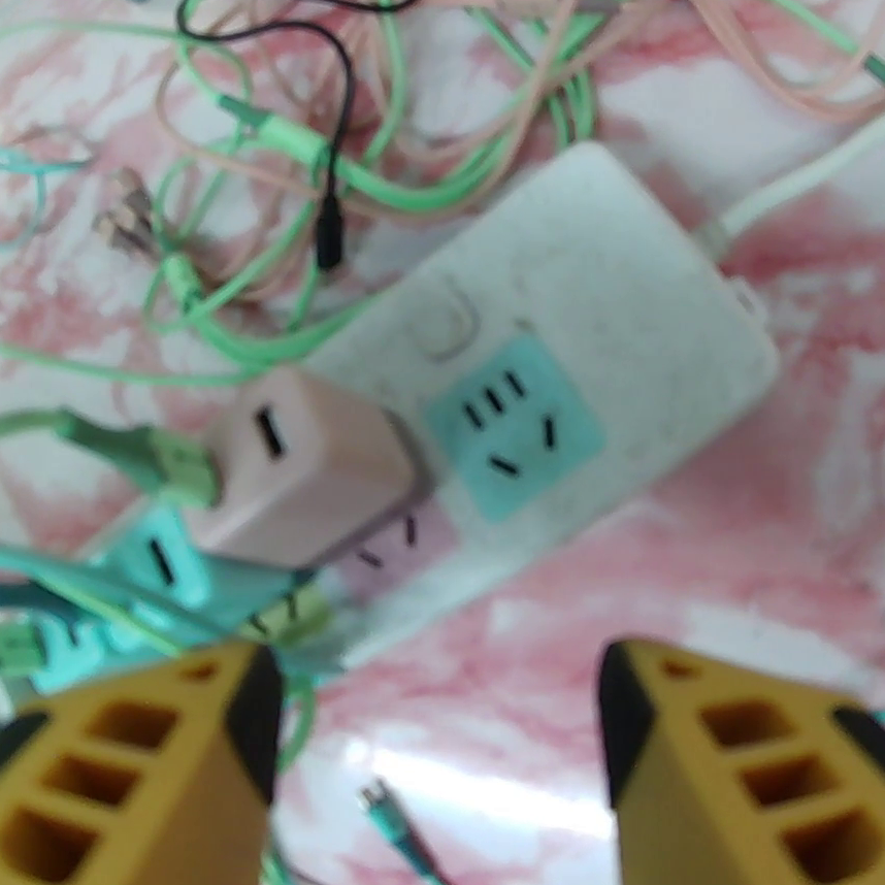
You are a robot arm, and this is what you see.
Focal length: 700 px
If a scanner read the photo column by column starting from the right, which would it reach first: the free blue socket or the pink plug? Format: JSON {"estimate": "the free blue socket"}
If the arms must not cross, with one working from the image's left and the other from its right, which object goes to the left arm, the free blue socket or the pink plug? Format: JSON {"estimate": "the pink plug"}
